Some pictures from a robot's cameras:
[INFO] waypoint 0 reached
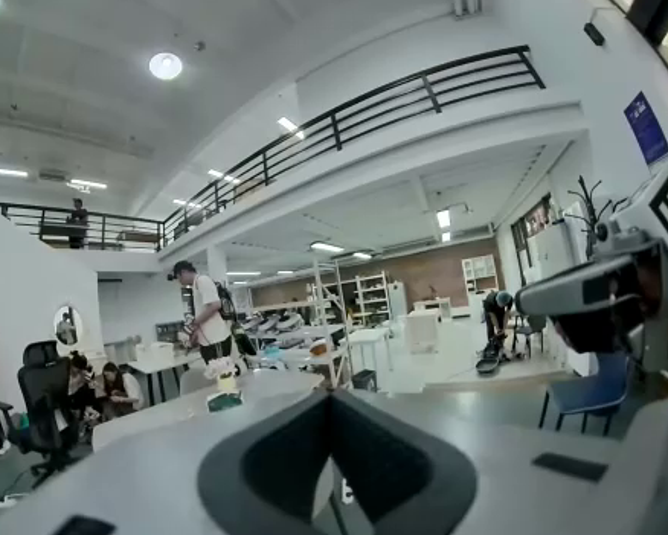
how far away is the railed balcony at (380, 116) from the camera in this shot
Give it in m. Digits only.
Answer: 2.64
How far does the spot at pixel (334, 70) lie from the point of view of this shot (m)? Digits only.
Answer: 3.02
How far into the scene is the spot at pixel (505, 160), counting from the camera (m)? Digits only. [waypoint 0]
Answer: 2.67
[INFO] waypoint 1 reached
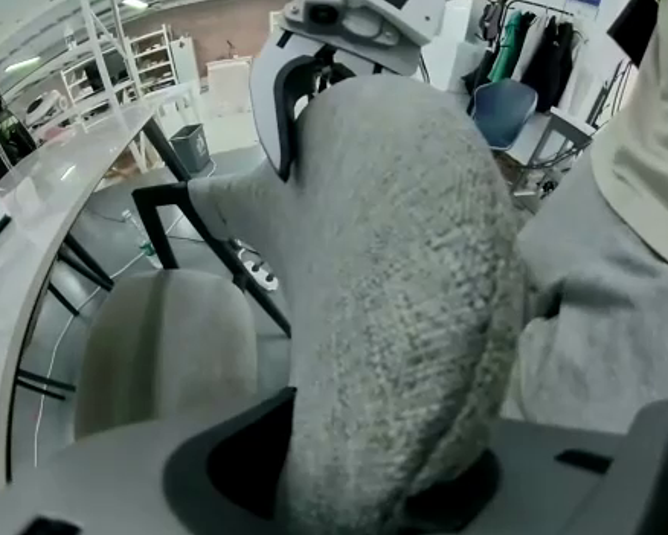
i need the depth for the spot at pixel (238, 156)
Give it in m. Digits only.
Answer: 1.68
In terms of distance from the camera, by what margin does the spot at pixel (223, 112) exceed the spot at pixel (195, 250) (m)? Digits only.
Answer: 2.27
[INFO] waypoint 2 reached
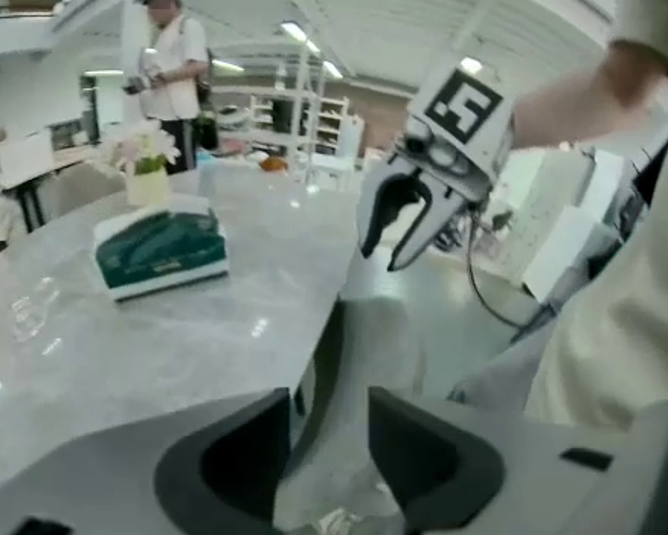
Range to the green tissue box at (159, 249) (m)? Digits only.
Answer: 0.24
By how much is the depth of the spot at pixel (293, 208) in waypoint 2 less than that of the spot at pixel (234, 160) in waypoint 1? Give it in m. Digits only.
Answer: 1.06
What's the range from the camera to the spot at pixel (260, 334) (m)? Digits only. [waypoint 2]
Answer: 0.25
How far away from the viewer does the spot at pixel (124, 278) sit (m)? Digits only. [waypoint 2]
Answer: 0.22
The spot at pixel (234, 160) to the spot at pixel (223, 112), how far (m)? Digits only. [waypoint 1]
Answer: 2.81
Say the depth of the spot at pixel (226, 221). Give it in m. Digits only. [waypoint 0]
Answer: 3.51
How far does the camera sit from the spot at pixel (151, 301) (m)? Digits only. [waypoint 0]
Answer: 5.40
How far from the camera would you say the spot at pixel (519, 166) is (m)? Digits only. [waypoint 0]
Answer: 2.84
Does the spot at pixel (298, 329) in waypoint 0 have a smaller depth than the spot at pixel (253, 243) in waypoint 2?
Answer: No.
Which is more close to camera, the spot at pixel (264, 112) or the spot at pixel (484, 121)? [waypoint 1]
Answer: spot at pixel (264, 112)
